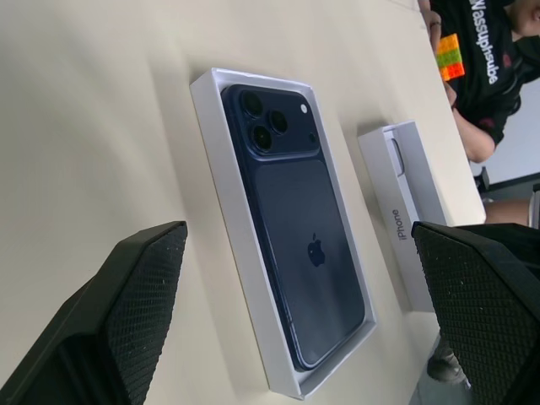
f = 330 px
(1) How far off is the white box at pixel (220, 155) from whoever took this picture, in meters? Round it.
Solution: I'd say 0.17 m.
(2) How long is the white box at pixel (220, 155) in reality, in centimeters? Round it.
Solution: Estimated 17 cm.
